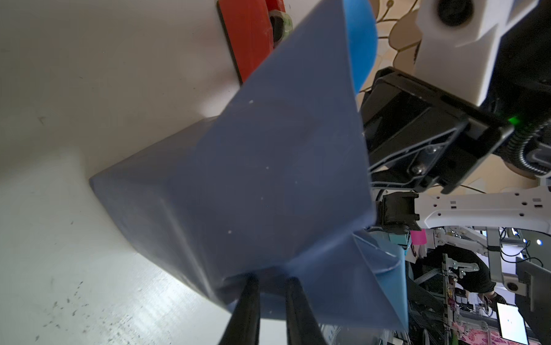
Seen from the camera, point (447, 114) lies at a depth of 0.142 m.
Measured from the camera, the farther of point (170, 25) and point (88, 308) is point (170, 25).
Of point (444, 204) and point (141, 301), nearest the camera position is point (141, 301).
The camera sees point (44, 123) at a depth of 0.145 m.
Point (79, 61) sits 0.161 m from the camera.
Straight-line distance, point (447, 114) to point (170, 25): 0.268 m.
